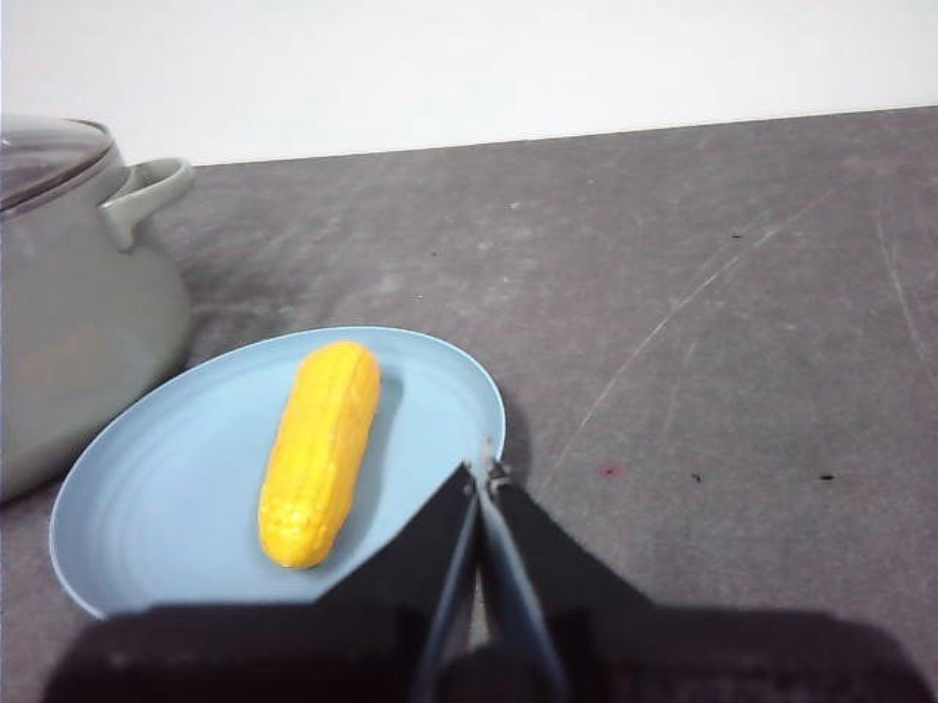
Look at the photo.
the corn grip opening: 4cm
Distance (the corn at column 317, row 453, the light-blue plate at column 154, row 513): 9cm
distance from camera to the light-blue plate: 30cm
